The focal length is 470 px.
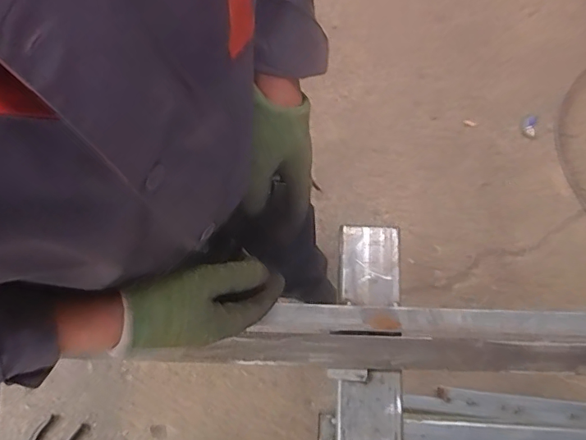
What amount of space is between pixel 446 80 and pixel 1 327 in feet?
4.972

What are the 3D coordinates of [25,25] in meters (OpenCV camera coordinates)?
(-0.100, -0.073, 0.178)

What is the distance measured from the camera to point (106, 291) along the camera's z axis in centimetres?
41.4

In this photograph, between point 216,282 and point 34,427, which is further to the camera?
point 34,427

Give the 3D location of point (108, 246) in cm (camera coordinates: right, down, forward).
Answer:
(-12.7, 1.8, 32.6)

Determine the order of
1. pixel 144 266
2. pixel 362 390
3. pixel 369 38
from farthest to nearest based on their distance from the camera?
pixel 369 38
pixel 362 390
pixel 144 266

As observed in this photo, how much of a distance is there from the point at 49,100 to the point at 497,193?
1.508 meters

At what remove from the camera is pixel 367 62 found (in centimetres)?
160.4

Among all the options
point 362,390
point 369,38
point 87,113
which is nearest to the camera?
point 87,113

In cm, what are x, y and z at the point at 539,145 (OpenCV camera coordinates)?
(80.1, -24.1, 152.7)

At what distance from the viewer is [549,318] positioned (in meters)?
0.566

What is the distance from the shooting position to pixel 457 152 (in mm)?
1538

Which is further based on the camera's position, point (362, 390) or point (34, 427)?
point (34, 427)

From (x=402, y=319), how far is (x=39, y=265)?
41.6 centimetres

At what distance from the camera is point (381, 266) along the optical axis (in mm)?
627

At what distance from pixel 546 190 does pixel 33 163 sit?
1.589m

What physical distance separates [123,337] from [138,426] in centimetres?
113.2

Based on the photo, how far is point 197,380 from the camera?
1393 mm

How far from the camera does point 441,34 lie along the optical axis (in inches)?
65.25

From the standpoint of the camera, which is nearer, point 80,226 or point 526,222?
point 80,226

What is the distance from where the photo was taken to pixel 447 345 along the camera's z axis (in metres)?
0.599

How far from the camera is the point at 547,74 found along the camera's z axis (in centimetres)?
163.4

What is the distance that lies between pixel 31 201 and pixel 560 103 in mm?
1759
